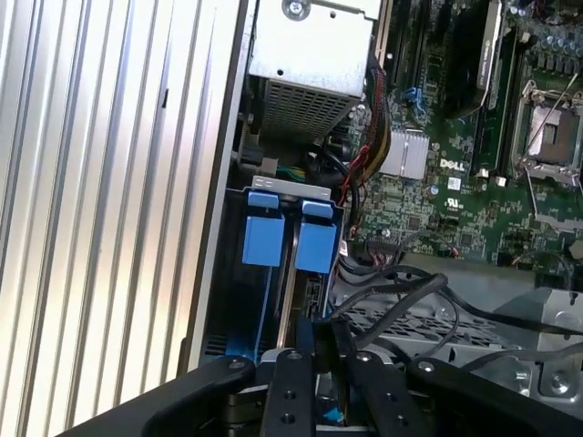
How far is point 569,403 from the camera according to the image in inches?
11.33

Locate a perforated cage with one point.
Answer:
(401, 323)

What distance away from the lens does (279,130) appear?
0.292 m

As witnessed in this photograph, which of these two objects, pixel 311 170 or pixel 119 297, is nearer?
pixel 311 170

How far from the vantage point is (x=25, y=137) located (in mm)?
318

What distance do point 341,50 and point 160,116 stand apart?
208mm

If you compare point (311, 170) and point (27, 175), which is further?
point (27, 175)

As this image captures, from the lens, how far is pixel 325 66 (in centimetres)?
19.1

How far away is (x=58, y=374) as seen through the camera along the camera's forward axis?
32.4 cm

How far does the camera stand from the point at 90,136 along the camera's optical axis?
1.071 feet

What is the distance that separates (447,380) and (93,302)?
1.057 ft

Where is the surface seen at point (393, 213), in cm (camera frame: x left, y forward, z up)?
(-9.9, 35.0, 1.0)

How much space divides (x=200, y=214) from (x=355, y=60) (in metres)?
0.208

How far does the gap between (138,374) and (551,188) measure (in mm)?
455

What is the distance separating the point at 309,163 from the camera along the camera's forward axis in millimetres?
305

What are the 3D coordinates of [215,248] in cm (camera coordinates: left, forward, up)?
(3.8, 18.3, -1.3)

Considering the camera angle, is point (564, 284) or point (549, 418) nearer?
point (549, 418)

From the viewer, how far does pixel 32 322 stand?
0.320m
